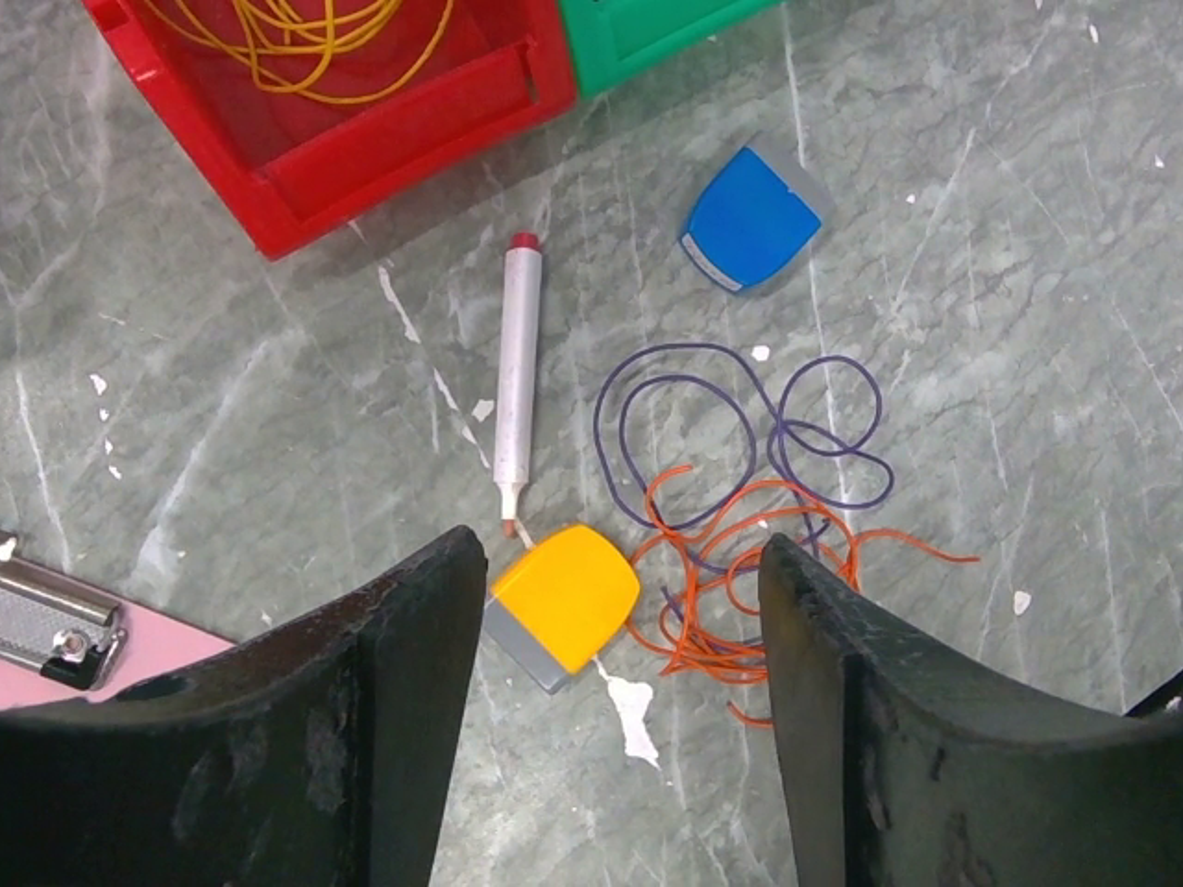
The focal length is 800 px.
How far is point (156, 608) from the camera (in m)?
0.271
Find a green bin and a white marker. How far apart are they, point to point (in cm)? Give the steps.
Green bin: pixel (612, 47), depth ≈ 27.2 cm
White marker: pixel (520, 285), depth ≈ 29.3 cm
Difference across the image ≈ 8.5 cm
Depth difference = 29.3 − 27.2 = 2.1 cm
Total distance = √(difference across the image² + depth difference²) = √(8.5² + 2.1²) = 8.8 cm
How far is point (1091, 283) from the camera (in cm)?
36.3
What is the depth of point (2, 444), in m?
0.262
